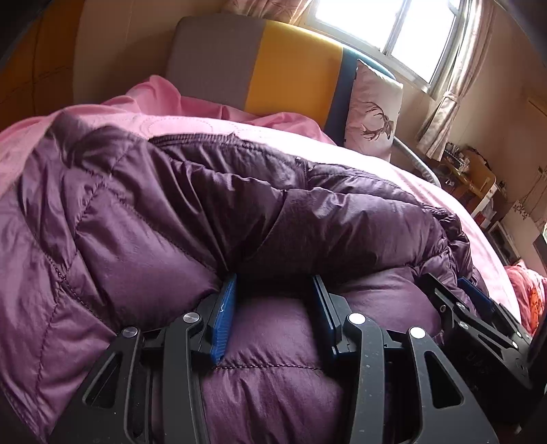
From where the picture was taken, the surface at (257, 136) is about 328 mm away.
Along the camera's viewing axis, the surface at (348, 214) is 126 mm out.
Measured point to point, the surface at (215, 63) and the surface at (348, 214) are 960 mm apart.
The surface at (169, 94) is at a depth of 651 mm.
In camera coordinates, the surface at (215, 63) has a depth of 692 mm.
